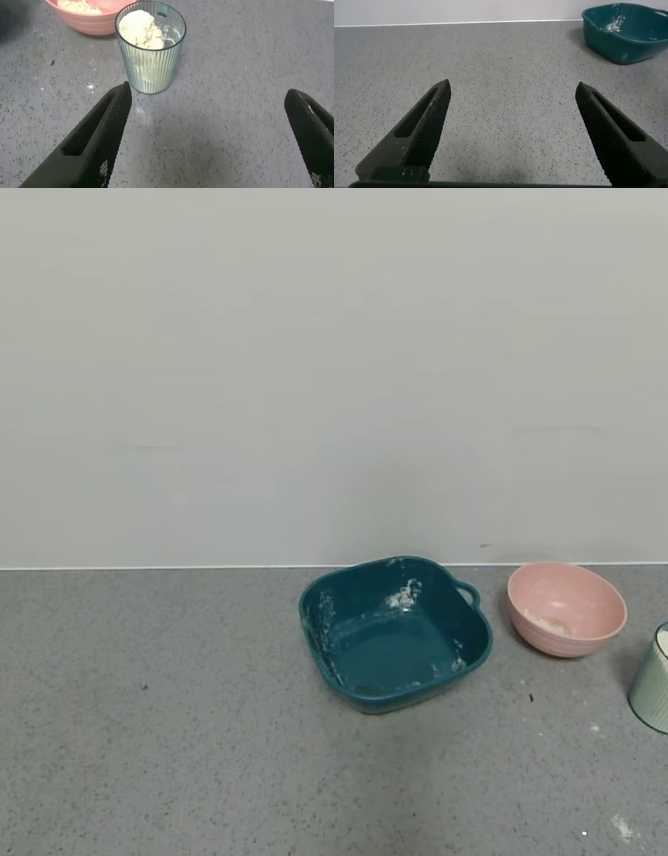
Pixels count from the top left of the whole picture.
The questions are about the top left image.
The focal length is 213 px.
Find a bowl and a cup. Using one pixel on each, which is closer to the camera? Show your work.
Bowl: pixel (90, 2), depth ≈ 38.3 cm
Cup: pixel (151, 55), depth ≈ 24.2 cm
Compare the depths: 24.2 < 38.3
Closer to the camera: cup
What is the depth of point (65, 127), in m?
0.28
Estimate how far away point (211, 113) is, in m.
0.33
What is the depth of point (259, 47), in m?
0.42
